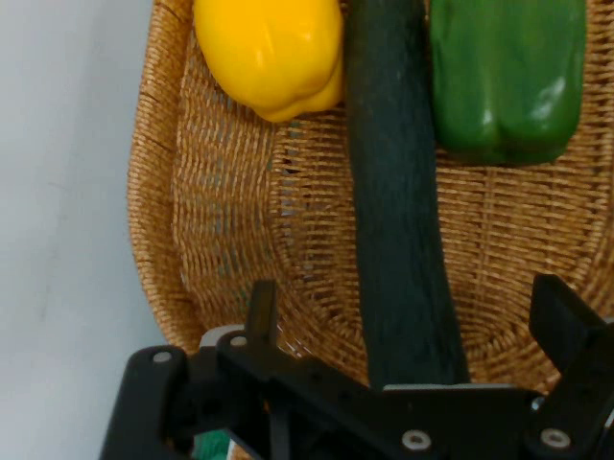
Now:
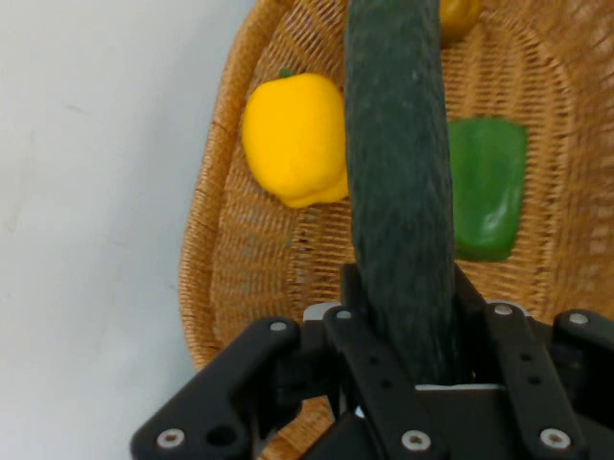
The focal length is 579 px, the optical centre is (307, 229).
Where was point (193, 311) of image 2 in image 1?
[151, 255]
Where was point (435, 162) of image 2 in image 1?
moved
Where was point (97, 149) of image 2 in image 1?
[18, 70]
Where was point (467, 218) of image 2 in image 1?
[513, 99]
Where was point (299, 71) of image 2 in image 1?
out of view
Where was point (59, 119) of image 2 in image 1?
out of view
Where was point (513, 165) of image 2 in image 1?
[571, 21]
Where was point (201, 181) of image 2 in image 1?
[147, 82]
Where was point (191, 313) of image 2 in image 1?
[148, 257]
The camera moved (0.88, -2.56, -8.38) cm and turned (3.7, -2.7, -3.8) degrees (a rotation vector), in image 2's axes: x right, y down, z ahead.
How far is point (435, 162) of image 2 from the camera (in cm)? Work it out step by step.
Match in image 1: it moved, so can't triangulate
Depth by eye ≈ 15.7 cm
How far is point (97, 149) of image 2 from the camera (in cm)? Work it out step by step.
Match in image 1: (18, 70)
Lens distortion: small
With the camera's turn undone = (18, 70) rotated by (-3.7, 2.7, 3.8) degrees = (65, 95)
Disparity in y = 95 - 149 = -54 px
Pixels from centre = 95 - 229 = -134 px
Depth = (focal length * move down - pixels from centre * move ahead) / disparity = (579 * (-2.56) - (-134) * (-8.38)) / (-54) = (-1482.24 - 1122.92) / (-54) = -2605.16 / (-54) = 48.2 cm
